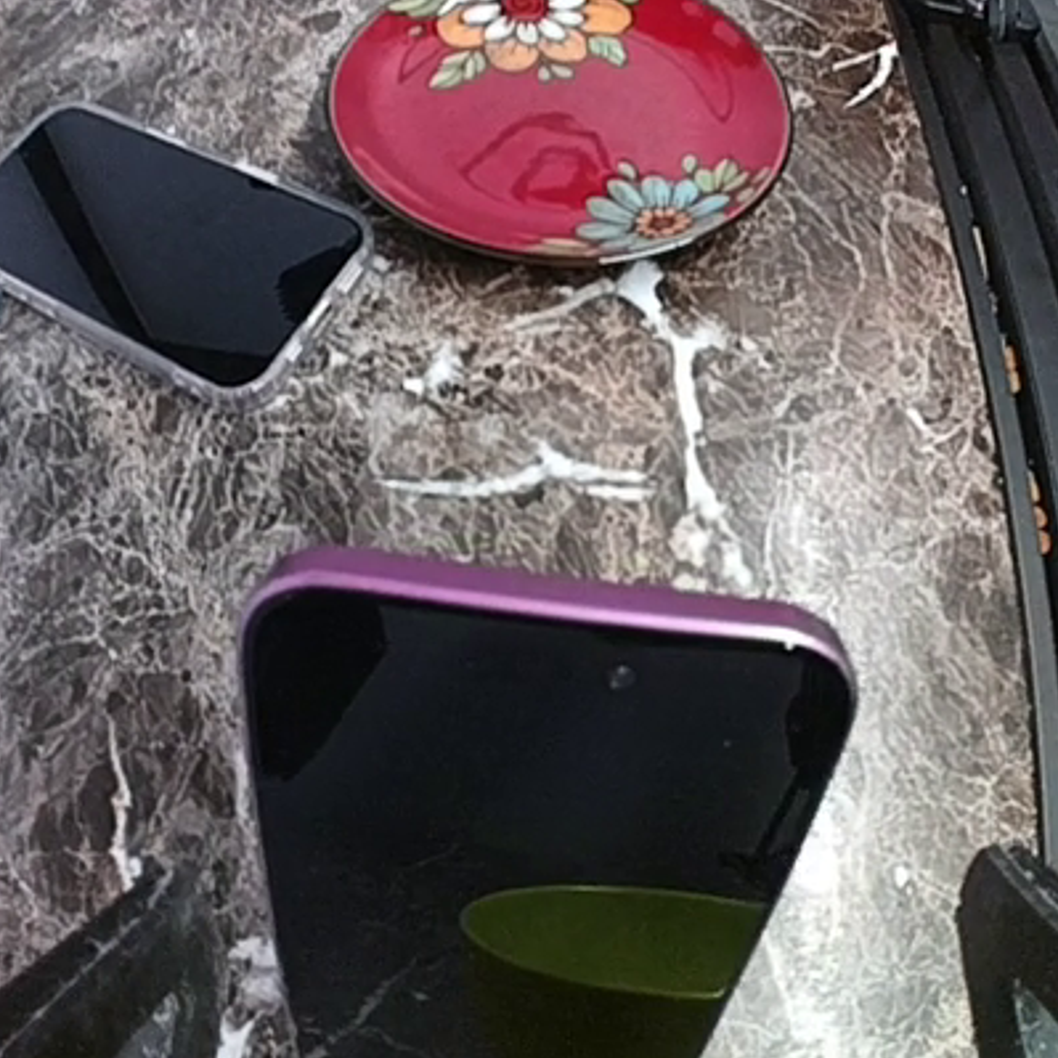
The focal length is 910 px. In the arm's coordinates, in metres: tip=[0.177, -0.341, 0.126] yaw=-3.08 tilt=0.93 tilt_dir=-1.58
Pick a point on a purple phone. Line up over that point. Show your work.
Purple phone: pixel (544, 833)
Spot straight below the gripper: (584, 917)
Gap right in the picture ≈ -0.005 m
Gap up in the picture ≈ 0.010 m
Picture right, in the arm's axes = (cos(yaw), sin(yaw)) = (cos(-3.08), sin(-3.08)) = (-0.998, -0.062)
Picture up, in the arm's axes = (-sin(yaw), cos(yaw)) = (0.062, -0.998)
Move = gap right × picture right + gap up × picture up = -0.005 × (-0.998, -0.062) + 0.010 × (0.062, -0.998) = (0.006, -0.010) m
Target = tip + move = (0.177, -0.341) + (0.006, -0.010) = (0.183, -0.351) m
Distance to move = √(0.006² + (-0.010)²) = 0.012 m
Lined up before moving (within 0.02 m)? 0.012 < 0.02, so yes
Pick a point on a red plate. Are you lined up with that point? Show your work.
Red plate: pixel (558, 102)
Spot straight below the gripper: (584, 917)
Gap right in the picture ≈ 0.002 m
Gap up in the picture ≈ 0.253 m
Picture right, in the arm's axes = (cos(yaw), sin(yaw)) = (cos(-3.08), sin(-3.08)) = (-0.998, -0.062)
Picture up, in the arm's axes = (-sin(yaw), cos(yaw)) = (0.062, -0.998)
Move = gap right × picture right + gap up × picture up = 0.002 × (-0.998, -0.062) + 0.253 × (0.062, -0.998) = (0.014, -0.253) m
Target = tip + move = (0.177, -0.341) + (0.014, -0.253) = (0.191, -0.594) m
Distance to move = √(0.014² + (-0.253)²) = 0.253 m
Lined up (within 0.02 m)? 0.253 ≥ 0.02, so no
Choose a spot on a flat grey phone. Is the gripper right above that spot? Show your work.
Flat grey phone: pixel (152, 242)
Spot straight below the gripper: (584, 917)
Gap right in the picture ≈ -0.126 m
Gap up in the picture ≈ 0.184 m
Picture right, in the arm's axes = (cos(yaw), sin(yaw)) = (cos(-3.08), sin(-3.08)) = (-0.998, -0.062)
Picture up, in the arm's axes = (-sin(yaw), cos(yaw)) = (0.062, -0.998)
Move = gap right × picture right + gap up × picture up = -0.126 × (-0.998, -0.062) + 0.184 × (0.062, -0.998) = (0.137, -0.176) m
Target = tip + move = (0.177, -0.341) + (0.137, -0.176) = (0.314, -0.517) m
Distance to move = √(0.137² + (-0.176)²) = 0.223 m
Lined up (within 0.02 m)? 0.223 ≥ 0.02, so no
